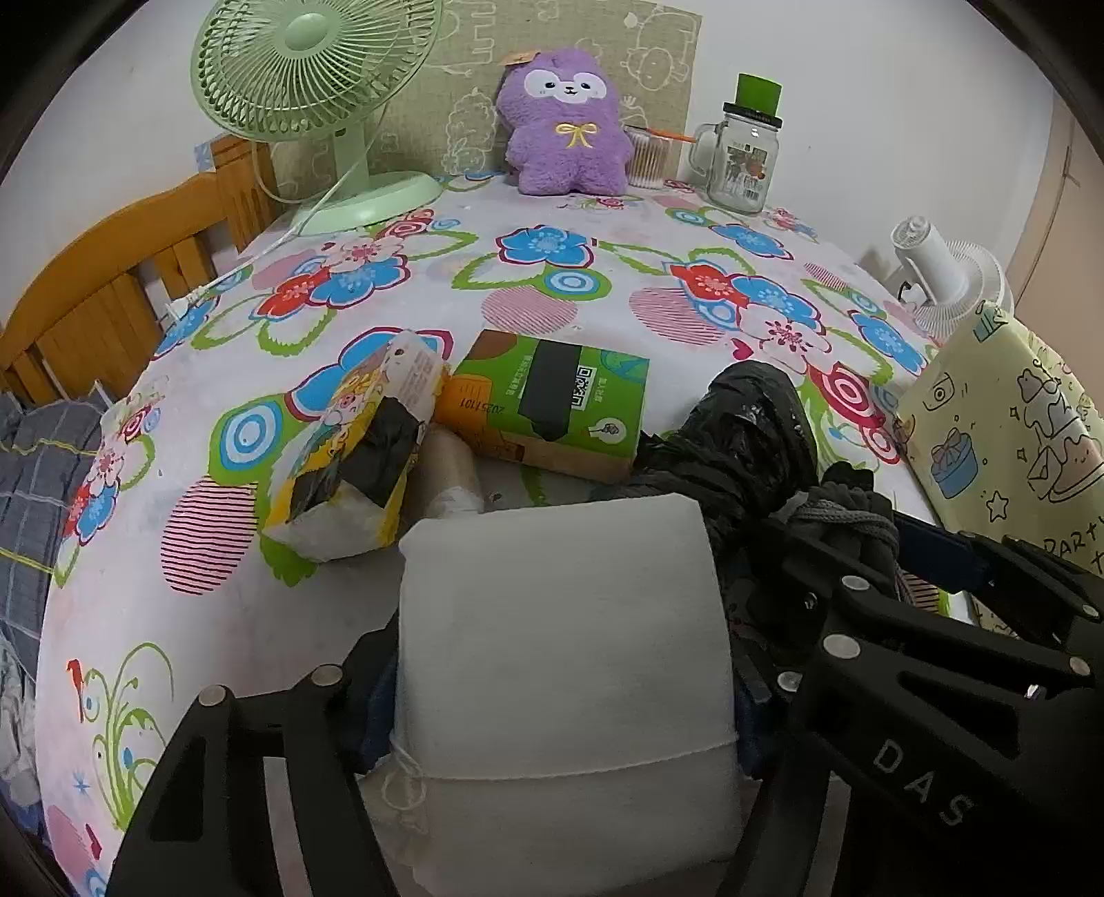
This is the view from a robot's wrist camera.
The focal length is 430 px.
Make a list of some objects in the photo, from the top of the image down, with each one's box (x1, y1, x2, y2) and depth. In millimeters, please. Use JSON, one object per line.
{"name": "glass mason jar", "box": [688, 103, 782, 214], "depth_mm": 370}
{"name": "cotton swab container", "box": [624, 126, 692, 189], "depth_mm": 398}
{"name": "green cardboard box", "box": [435, 330, 649, 482], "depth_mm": 145}
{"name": "black plastic bag", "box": [592, 361, 817, 562], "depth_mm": 128}

